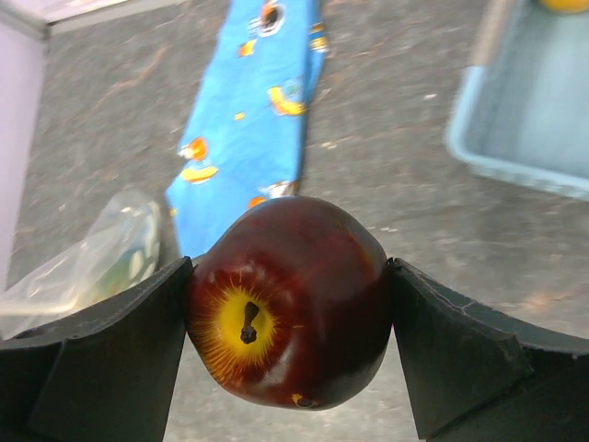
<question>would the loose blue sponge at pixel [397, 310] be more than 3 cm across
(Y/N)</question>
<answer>I'd need a view that shows the loose blue sponge, and this one doesn't.</answer>
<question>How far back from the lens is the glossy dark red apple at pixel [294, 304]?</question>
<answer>10.6 cm</answer>
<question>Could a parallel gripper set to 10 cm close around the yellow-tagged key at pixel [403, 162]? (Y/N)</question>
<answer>This photo doesn't show any yellow-tagged key.</answer>
